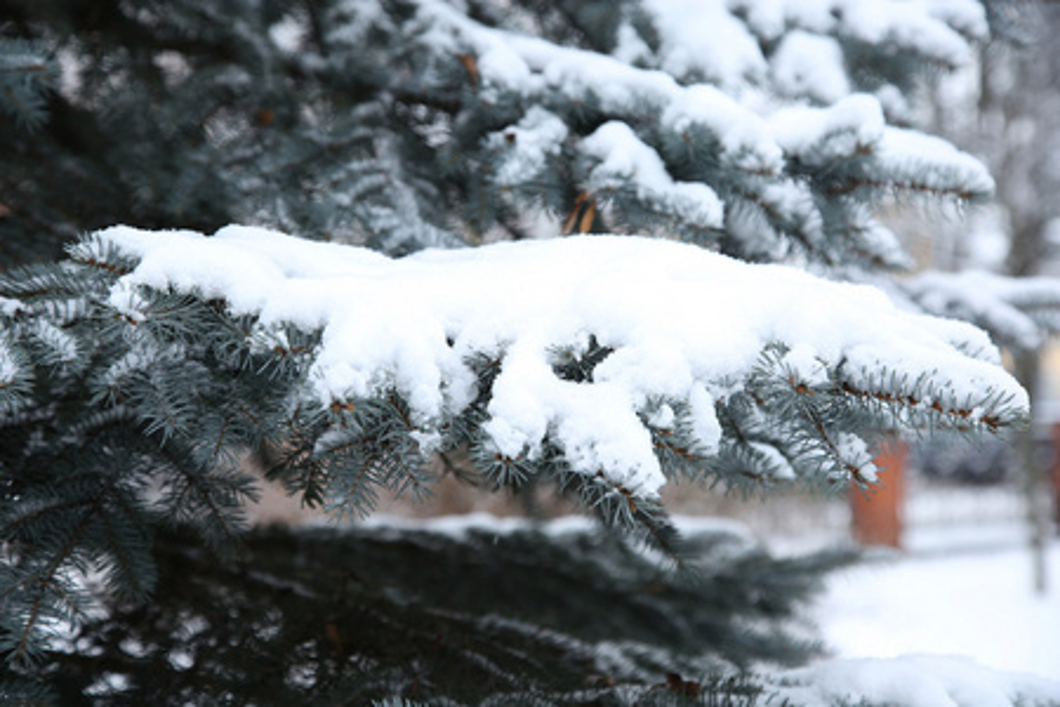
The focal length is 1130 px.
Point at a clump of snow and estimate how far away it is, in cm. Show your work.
Pixel: (547, 312)
Opposite edges: (116, 291), (1021, 390)
Apparent size = sqrt((1021 - 116)**2 + (390 - 291)**2) = 910 px
Physical size ~ 60.0 cm
Depth = focal length * physical size / apparent size = 1130 * 60.0 / 910 = 74.5 cm
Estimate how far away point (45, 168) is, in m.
0.907
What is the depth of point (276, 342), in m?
0.736
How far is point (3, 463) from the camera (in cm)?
80.5
